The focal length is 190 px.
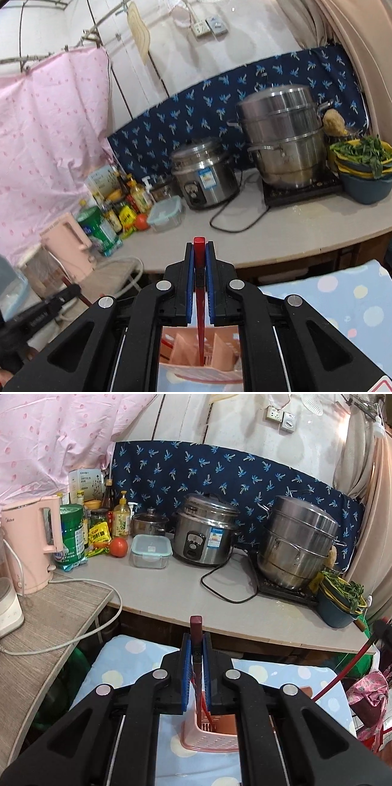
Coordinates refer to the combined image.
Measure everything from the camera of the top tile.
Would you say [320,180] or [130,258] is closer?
[320,180]

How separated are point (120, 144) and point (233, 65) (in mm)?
801

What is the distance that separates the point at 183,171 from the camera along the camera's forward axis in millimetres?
724

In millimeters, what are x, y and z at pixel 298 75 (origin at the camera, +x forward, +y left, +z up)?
(639, -468, 567)

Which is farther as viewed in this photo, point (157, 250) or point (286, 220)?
point (157, 250)

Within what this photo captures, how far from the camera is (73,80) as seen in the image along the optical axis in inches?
29.39

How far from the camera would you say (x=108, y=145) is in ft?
3.533

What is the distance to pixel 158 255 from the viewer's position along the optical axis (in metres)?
0.611

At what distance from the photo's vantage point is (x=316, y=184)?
0.522 meters

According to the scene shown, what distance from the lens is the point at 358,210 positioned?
1.270 feet

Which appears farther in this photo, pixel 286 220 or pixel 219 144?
pixel 219 144

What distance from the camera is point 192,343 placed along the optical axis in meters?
0.232

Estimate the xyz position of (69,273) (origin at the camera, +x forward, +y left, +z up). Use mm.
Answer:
(546, 484, -288)

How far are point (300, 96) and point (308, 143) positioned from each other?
0.468ft

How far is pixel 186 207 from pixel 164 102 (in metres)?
0.549

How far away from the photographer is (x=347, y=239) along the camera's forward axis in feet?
1.100

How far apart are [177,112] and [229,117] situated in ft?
0.862

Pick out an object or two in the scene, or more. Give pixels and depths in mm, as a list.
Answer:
- bright red chopstick (199, 290): 112 mm
